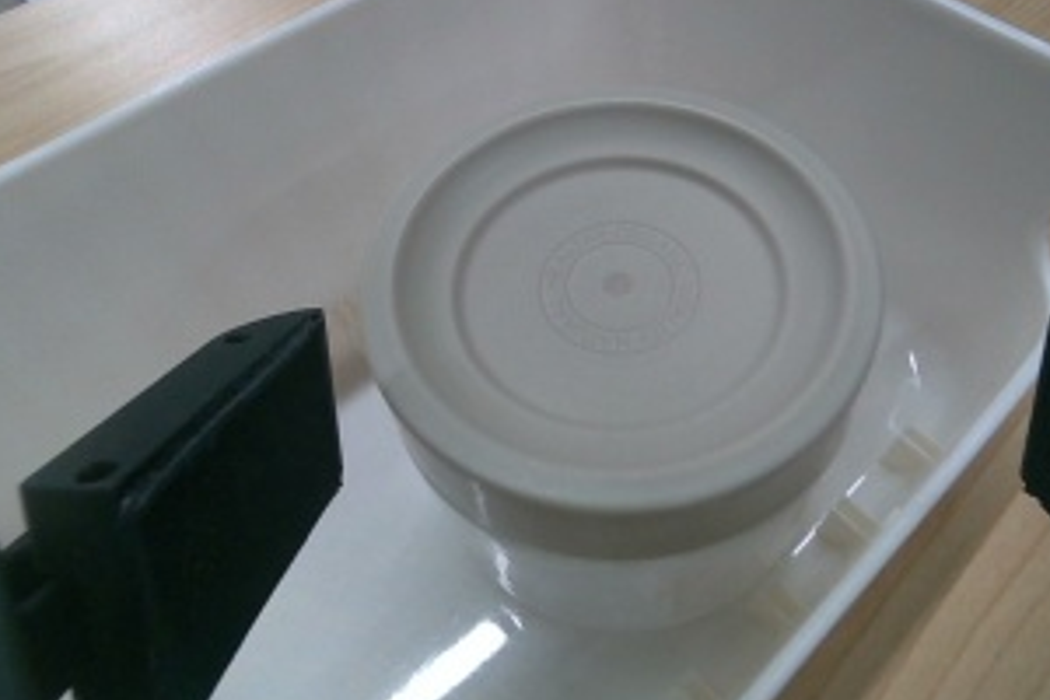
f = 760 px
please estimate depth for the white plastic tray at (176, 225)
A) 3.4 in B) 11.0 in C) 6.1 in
C
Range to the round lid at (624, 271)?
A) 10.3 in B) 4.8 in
B
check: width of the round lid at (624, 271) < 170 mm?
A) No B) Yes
B
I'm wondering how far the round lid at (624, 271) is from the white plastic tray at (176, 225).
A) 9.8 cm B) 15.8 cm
A
